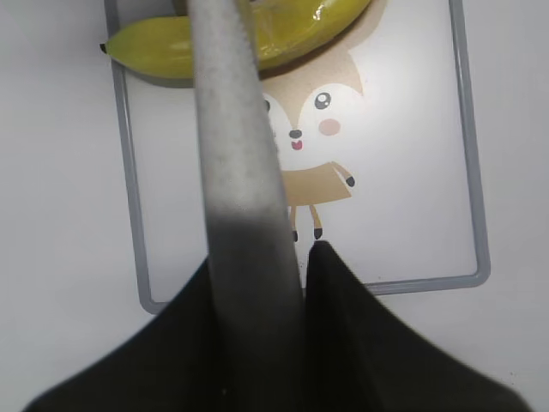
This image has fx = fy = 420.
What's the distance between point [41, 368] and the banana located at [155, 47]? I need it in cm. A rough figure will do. 23 centimetres.
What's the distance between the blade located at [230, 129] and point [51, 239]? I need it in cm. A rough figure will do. 26 centimetres.
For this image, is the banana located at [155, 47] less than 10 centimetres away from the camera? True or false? False.
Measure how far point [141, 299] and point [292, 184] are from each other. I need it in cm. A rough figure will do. 13 centimetres.
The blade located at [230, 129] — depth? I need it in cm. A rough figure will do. 8 centimetres.
